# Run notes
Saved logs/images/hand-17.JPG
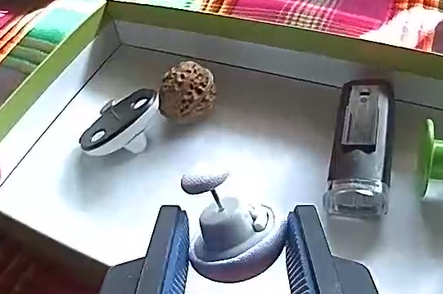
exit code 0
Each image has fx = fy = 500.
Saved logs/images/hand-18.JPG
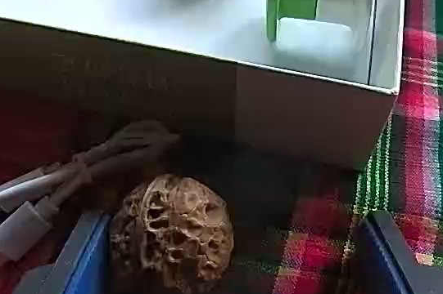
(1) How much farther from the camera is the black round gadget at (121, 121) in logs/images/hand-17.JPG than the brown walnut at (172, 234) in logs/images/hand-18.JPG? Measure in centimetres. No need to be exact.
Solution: 14 centimeters
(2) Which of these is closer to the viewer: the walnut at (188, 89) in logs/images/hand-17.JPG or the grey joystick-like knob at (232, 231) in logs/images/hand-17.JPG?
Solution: the grey joystick-like knob
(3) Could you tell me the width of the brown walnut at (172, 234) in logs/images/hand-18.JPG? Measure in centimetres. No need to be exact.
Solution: around 3 centimeters
